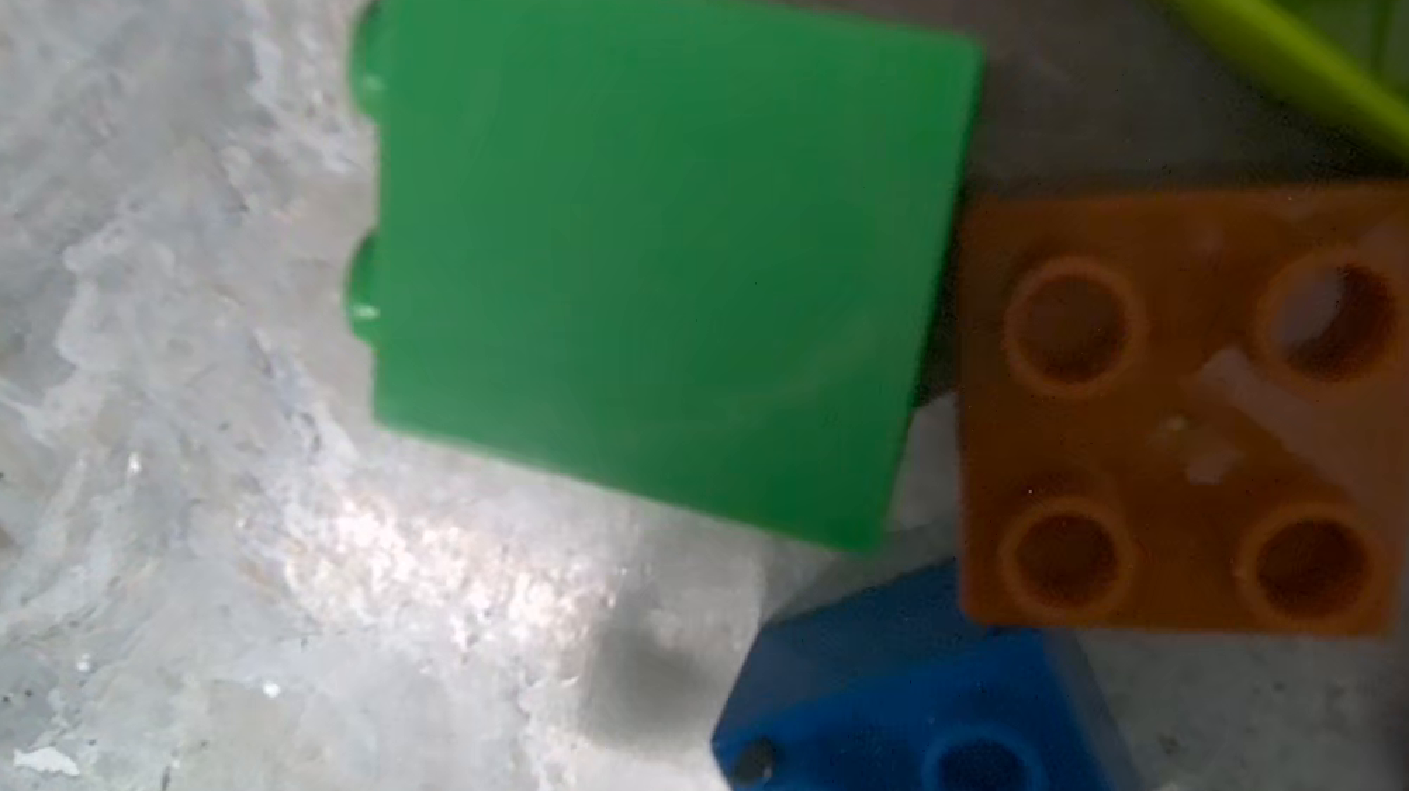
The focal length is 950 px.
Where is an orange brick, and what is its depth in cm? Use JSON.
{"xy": [1193, 337], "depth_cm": 6.6}
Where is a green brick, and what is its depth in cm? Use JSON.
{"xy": [639, 291], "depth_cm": 6.4}
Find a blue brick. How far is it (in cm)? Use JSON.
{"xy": [920, 753], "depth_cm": 8.0}
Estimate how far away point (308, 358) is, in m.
0.107
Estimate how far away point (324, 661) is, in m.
0.118
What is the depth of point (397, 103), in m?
0.063
